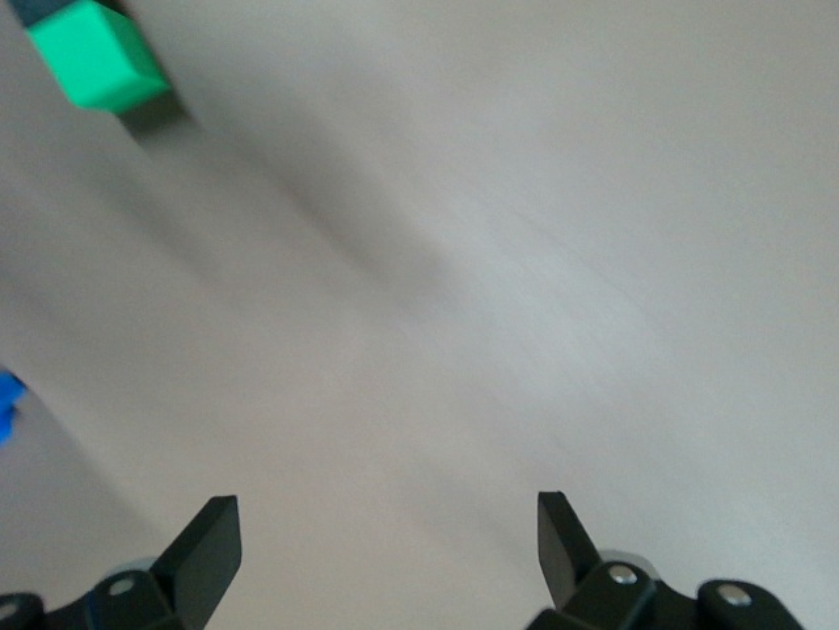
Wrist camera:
What's the approach-axis offset to the green cube @ (97, 55) from the fingertips in inches? Use a full sentence. The forward distance from the fingertips along the tool axis to the green cube @ (97, 55) is 3.7 in.
sideways and vertical correction to aim the gripper at the green cube @ (97, 55) in inches? Use a full sentence. To point right at the green cube @ (97, 55), I need to shift 5.6 in left and 6.8 in up.
